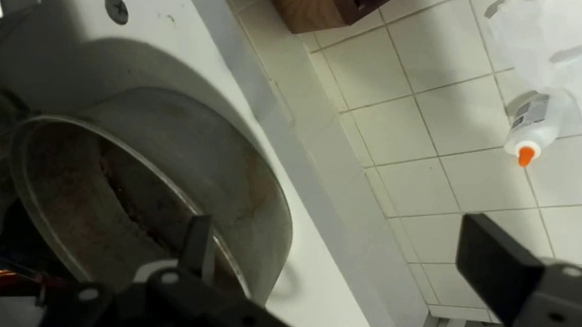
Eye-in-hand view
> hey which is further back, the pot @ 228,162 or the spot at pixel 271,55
the spot at pixel 271,55
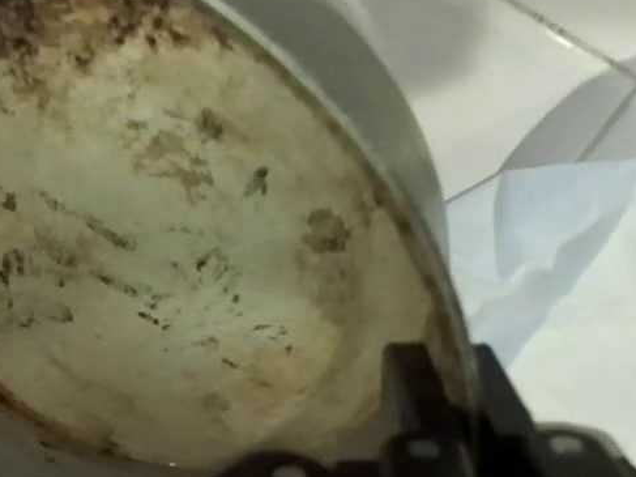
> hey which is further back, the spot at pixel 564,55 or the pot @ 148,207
the spot at pixel 564,55
